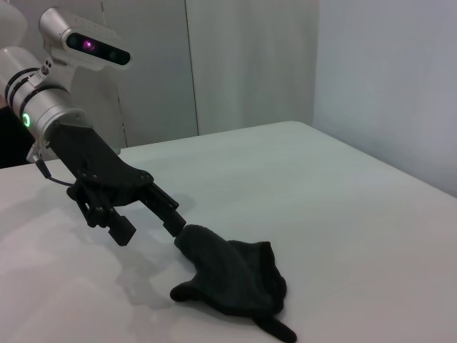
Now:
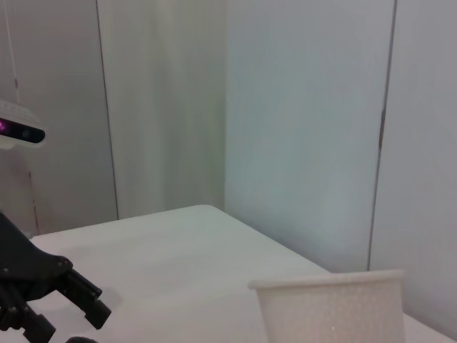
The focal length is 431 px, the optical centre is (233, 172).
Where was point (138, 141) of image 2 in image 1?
[219, 62]
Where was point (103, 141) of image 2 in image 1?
[184, 63]
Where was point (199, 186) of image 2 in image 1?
[282, 106]
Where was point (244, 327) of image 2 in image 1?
[342, 229]
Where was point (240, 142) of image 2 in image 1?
[333, 54]
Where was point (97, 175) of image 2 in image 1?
[179, 97]
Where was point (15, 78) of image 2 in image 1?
out of view
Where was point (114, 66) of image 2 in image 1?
out of view
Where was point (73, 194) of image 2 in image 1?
[157, 114]
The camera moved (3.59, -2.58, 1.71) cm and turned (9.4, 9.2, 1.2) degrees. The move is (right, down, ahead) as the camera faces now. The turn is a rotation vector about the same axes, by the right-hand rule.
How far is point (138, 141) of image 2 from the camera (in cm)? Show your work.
Match in image 1: (219, 62)
Lens distortion: small
With the camera's turn undone = (219, 62) rotated by (-9.4, -9.2, -1.2) degrees = (148, 135)
Shift in x = 148 - 138 = 10 px
Pixels from centre = 148 - 233 = -85 px
Depth = (focal length · move right - pixels from centre · move ahead) / shift = (431 · 3.59 - (-85) · 1.71) / 10 = (1547.29 - (-145.35)) / 10 = 1692.64 / 10 = 169.3 cm
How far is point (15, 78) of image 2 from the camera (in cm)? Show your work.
Match in image 1: out of view, so can't triangulate
Depth by eye ≈ 175.1 cm
